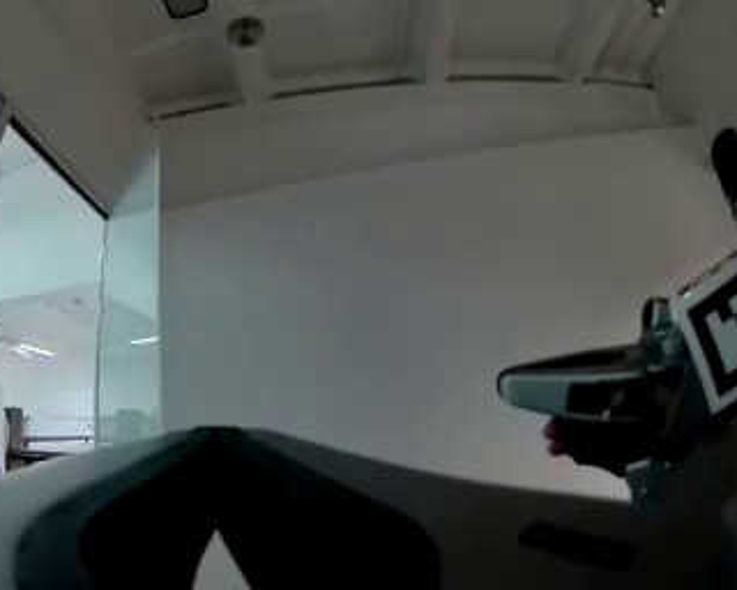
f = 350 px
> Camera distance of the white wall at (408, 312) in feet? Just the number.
5.5
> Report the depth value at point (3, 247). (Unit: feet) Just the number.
2.6
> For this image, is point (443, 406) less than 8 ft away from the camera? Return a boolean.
true
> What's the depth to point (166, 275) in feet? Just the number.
5.2
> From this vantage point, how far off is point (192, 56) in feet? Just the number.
5.4
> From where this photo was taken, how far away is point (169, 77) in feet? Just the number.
5.6
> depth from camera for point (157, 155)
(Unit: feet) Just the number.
3.0
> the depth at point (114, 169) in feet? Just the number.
4.4
